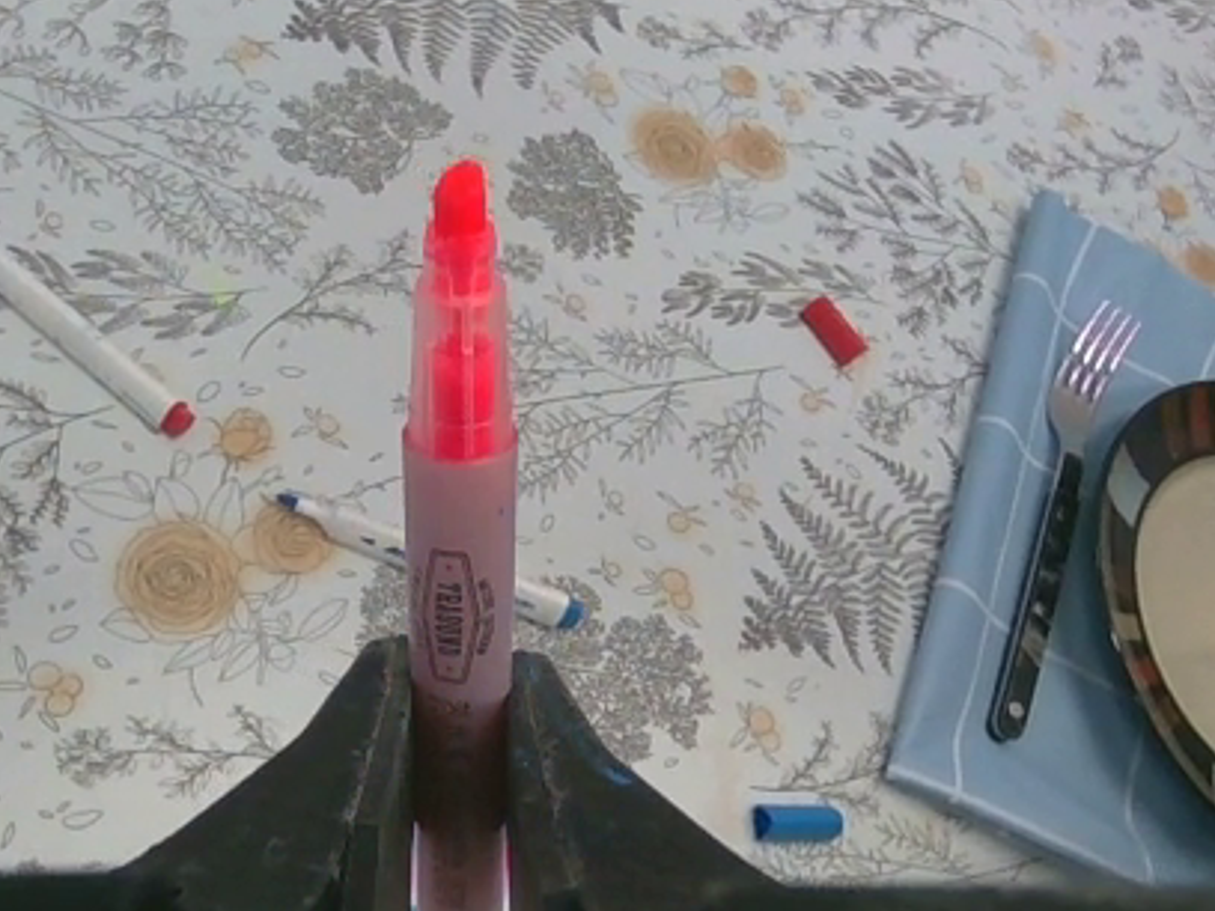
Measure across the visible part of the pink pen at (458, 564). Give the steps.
Actual span ≈ 1.0 cm
Edges: (409, 564), (513, 564)
Span in pixels = 513 - 409 = 104 px
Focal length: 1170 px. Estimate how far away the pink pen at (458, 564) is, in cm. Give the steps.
Depth = focal length · actual span / span in pixels = 1170 · 1.0 / 104 = 11.2 cm
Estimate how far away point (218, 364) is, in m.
0.409
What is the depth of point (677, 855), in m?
0.082
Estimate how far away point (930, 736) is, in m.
0.437
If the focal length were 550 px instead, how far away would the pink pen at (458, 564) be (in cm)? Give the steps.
Depth = focal length · actual span / span in pixels = 550 · 1.0 / 104 = 5.3 cm
